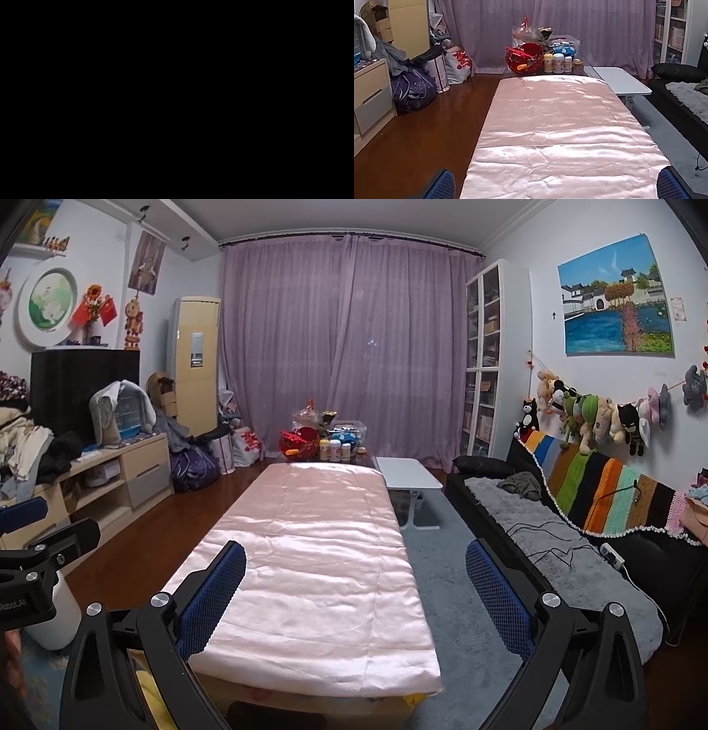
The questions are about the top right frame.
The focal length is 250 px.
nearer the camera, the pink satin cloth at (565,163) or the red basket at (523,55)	pink satin cloth
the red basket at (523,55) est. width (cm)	20.8
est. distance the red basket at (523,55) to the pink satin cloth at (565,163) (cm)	82.8
